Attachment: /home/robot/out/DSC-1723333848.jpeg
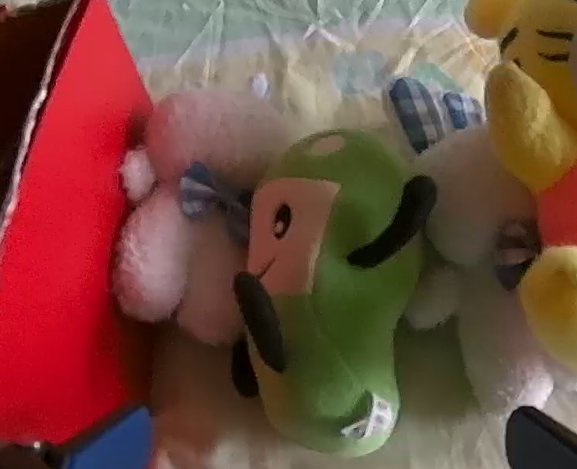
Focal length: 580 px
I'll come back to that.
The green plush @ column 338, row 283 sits 7.8 inches from the camera.
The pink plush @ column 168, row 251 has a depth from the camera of 9.1 inches.
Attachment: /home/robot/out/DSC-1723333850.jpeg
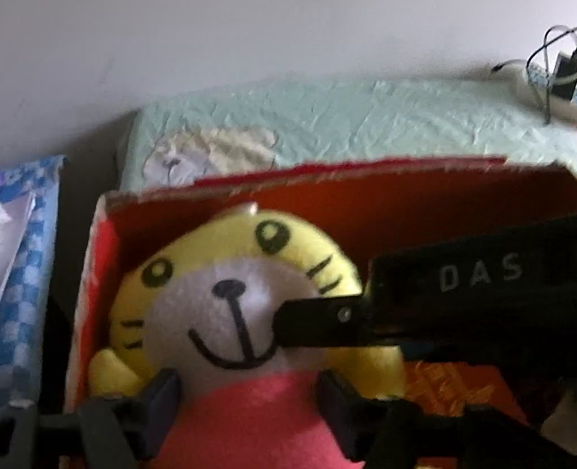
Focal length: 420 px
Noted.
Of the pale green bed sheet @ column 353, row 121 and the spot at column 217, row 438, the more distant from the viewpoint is the pale green bed sheet @ column 353, row 121.
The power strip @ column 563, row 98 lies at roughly 20.7 inches from the camera.
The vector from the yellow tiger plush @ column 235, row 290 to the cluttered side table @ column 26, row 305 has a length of 10.7 inches.
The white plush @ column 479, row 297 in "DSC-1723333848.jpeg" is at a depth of 8.5 inches.
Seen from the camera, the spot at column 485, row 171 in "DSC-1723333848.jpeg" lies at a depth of 8.2 inches.
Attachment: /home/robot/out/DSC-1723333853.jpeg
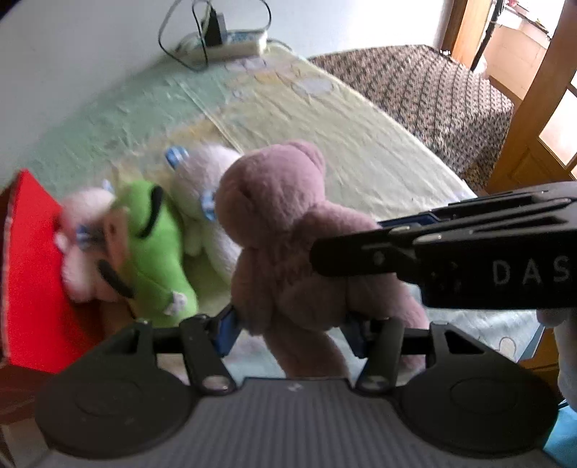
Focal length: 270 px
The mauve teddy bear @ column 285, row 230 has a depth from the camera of 4.6 inches.
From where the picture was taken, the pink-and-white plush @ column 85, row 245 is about 7.3 inches away.
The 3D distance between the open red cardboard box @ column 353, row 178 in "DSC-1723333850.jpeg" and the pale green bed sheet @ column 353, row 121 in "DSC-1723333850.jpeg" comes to 12.1 inches.
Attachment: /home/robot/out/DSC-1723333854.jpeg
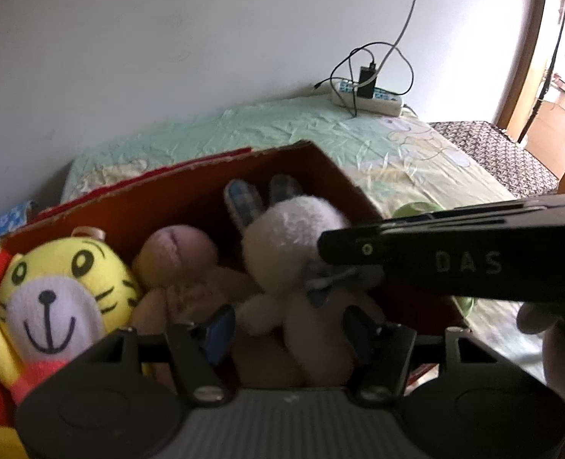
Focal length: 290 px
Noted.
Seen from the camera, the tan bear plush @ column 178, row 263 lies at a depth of 6.9 inches.
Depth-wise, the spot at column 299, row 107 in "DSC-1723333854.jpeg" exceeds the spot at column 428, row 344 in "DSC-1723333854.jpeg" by 18.9 inches.
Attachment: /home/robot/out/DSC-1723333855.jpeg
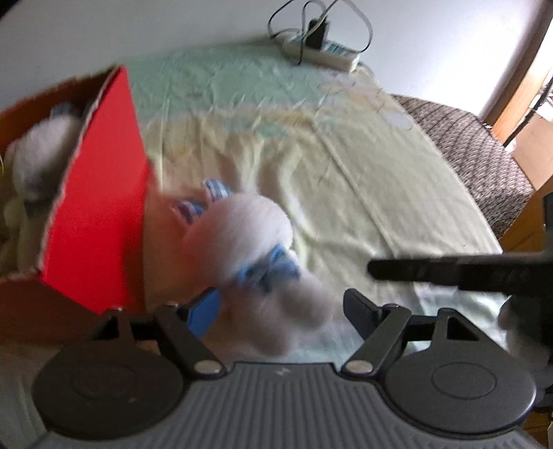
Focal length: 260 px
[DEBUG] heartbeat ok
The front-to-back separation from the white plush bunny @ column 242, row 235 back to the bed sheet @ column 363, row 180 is 5.4 inches.
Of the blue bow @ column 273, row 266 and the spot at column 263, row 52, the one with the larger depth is the spot at column 263, row 52.
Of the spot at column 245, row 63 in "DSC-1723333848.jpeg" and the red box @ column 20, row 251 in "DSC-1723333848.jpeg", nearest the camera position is the red box @ column 20, row 251 in "DSC-1723333848.jpeg".
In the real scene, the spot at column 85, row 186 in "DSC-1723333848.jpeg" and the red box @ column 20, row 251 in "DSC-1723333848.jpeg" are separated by 2.0 inches, point to point.
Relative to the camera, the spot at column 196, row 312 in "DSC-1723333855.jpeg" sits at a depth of 4.1 inches.
